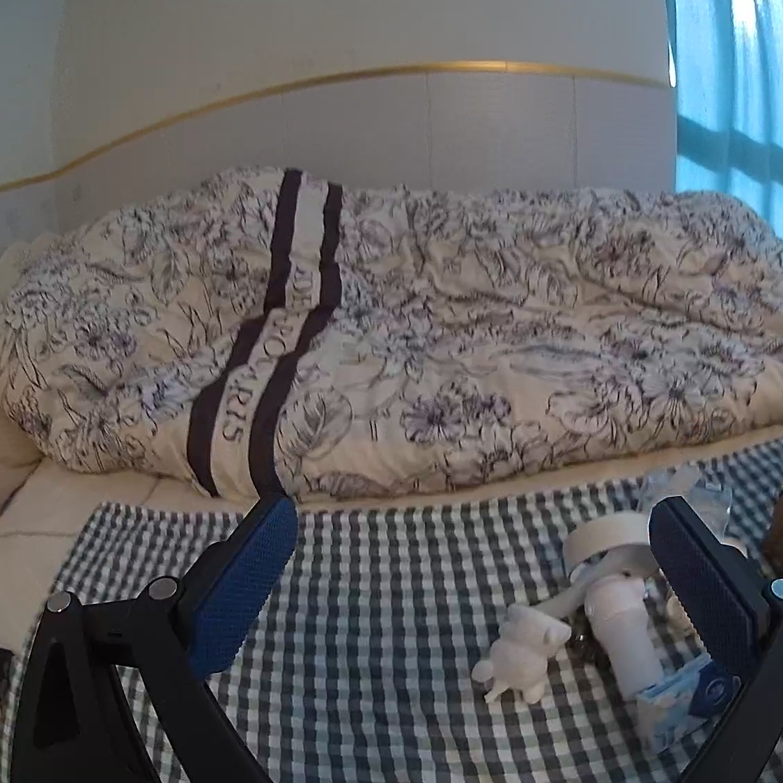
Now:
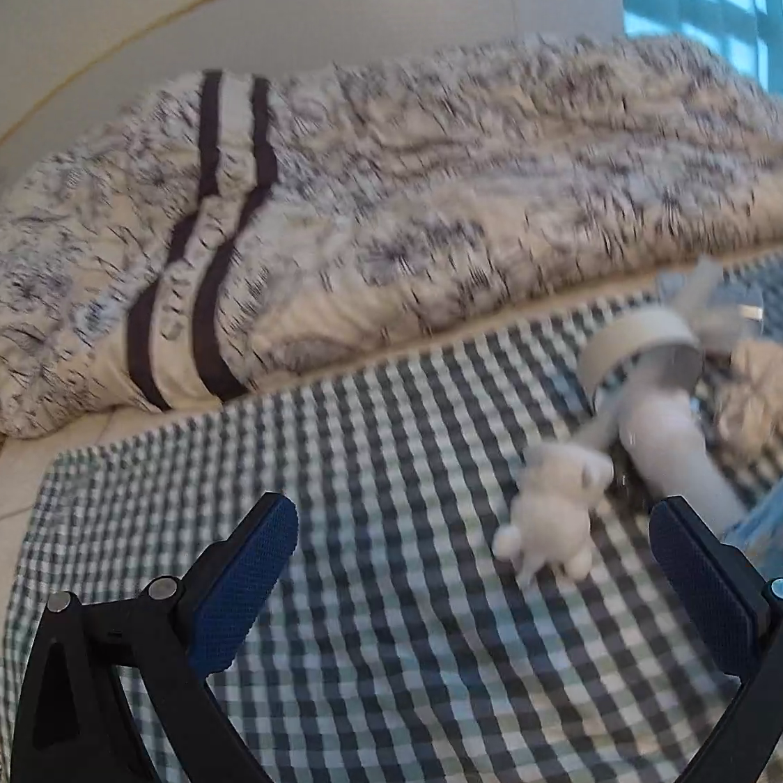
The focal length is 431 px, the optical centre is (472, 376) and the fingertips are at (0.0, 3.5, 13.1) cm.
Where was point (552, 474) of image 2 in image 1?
[523, 629]
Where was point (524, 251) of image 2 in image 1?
[541, 434]
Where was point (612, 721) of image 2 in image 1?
out of view
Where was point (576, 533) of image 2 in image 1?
[535, 673]
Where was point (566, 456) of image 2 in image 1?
[535, 619]
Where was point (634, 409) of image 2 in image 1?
[597, 589]
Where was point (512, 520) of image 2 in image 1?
[489, 656]
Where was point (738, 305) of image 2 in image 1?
[712, 503]
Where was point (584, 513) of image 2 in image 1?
[543, 660]
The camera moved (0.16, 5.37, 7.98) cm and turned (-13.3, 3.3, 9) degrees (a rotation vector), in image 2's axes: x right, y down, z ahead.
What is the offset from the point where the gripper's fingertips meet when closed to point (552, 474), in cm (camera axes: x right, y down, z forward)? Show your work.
In image 1: (523, 629)
Lens distortion: too large to triangulate
Depth ~ 20.2 cm
Right of the camera ~ 3.9 cm
Down from the camera ~ 4.7 cm
From the fingertips = (right, down, depth) - fingertips = (3.9, 4.7, 20.2) - (0.0, 3.5, 13.1) = (3.9, 1.2, 7.1) cm
If I closed now, would that point be between the fingertips? no
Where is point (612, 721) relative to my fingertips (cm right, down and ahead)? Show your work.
In image 1: out of view, so can't triangulate
Depth ~ 13.8 cm
Right of the camera ~ 6.3 cm
Down from the camera ~ 15.4 cm
From the fingertips = (right, down, depth) - fingertips = (6.3, 15.4, 13.8) - (0.0, 3.5, 13.1) = (6.3, 11.9, 0.7) cm
If I closed now, would that point be between the fingertips? no
